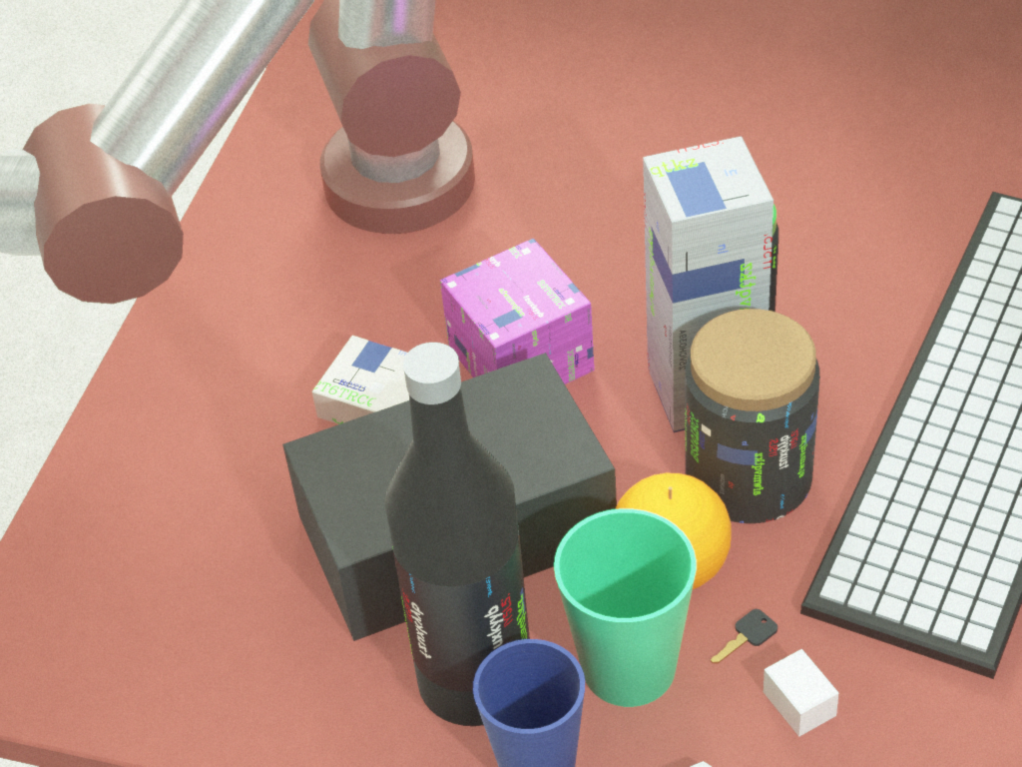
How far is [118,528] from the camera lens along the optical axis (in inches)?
54.10

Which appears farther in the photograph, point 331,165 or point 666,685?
point 331,165

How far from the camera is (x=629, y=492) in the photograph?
128.5 centimetres

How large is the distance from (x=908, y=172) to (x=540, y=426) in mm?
448

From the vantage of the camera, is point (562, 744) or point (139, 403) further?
point (139, 403)

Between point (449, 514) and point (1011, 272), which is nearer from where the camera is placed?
point (449, 514)

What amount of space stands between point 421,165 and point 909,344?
16.08 inches

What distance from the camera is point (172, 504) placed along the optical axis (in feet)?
4.55

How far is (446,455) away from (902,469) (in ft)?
1.32

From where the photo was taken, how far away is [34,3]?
9.356ft

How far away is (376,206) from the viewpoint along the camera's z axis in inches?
60.51

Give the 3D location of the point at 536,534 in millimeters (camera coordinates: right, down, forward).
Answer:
(17, 101, 1292)

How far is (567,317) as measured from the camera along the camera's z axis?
4.558ft

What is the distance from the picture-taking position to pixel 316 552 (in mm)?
1335

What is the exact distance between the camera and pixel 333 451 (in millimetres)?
1302

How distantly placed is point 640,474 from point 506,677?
24.0 centimetres

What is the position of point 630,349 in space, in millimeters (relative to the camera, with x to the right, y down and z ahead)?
(90, -26, 1458)
